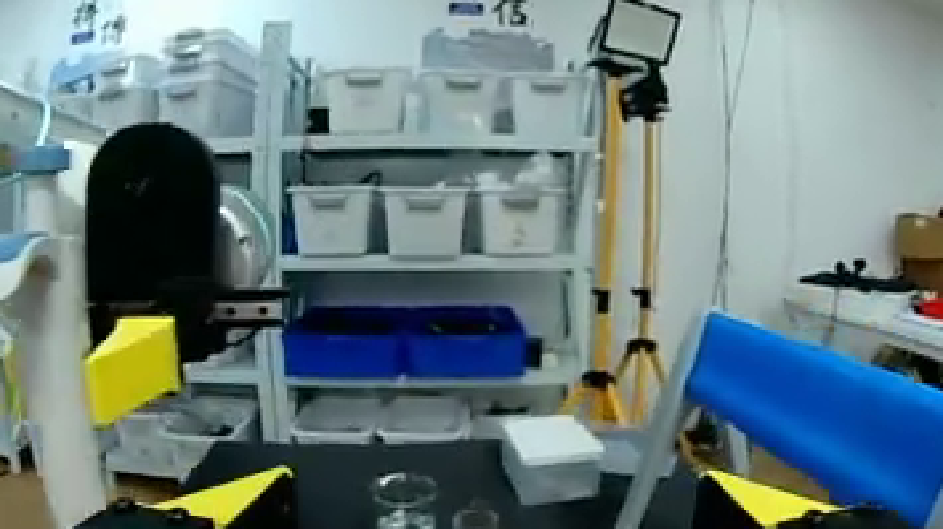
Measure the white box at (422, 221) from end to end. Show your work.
Real size ≈ 25.4 cm
Edges: (386, 221), (463, 221)
Apparent size = 463 - 386 = 77 px
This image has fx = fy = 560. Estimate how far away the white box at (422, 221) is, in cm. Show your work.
Distance from the camera = focal length * real size / apparent size = 560 * 25.4 / 77 = 184.7 cm
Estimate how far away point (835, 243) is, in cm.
273.6
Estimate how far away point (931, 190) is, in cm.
281.5
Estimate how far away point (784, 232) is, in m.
2.682
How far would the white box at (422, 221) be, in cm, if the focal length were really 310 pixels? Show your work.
Distance from the camera = focal length * real size / apparent size = 310 * 25.4 / 77 = 102.3 cm
